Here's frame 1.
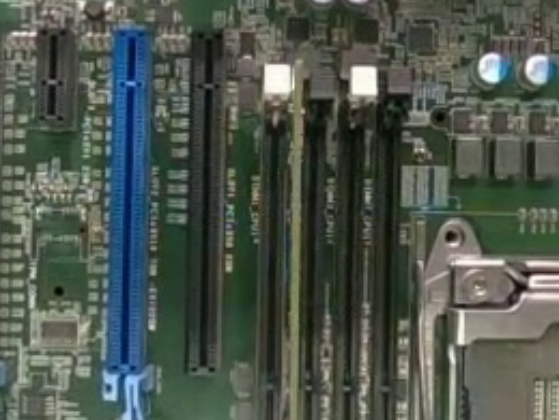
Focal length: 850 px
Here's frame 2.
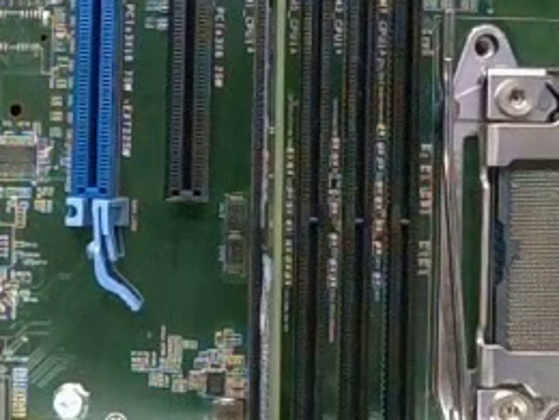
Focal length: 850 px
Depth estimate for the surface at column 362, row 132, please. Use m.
0.194 metres
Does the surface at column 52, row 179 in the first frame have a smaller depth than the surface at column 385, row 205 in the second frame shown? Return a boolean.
false
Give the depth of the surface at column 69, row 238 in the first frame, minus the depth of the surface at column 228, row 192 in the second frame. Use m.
0.036 metres
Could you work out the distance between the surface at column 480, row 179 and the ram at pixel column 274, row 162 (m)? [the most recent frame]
0.047 metres
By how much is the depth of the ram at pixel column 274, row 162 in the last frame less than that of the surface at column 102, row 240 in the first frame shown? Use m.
0.043 metres
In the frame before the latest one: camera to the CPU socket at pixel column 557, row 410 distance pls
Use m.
0.232 metres
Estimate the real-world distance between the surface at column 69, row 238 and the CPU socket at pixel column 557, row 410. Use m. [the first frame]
0.140 metres
